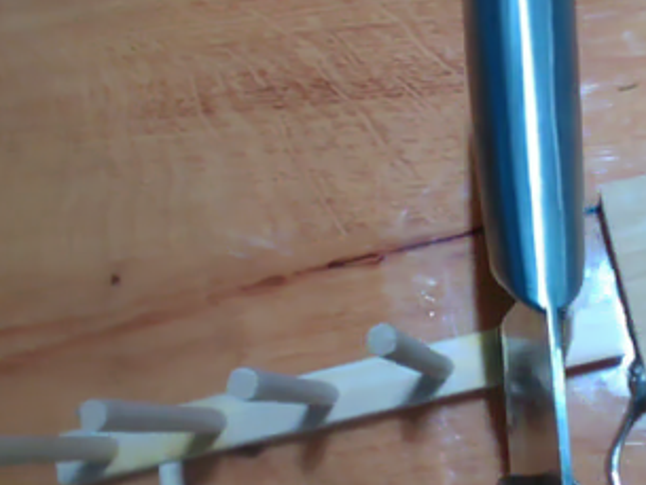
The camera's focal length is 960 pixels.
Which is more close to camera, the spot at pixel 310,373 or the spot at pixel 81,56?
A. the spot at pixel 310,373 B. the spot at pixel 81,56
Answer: A
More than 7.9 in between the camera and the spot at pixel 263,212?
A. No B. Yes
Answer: B
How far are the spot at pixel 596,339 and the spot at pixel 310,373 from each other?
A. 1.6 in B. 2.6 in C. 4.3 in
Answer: C
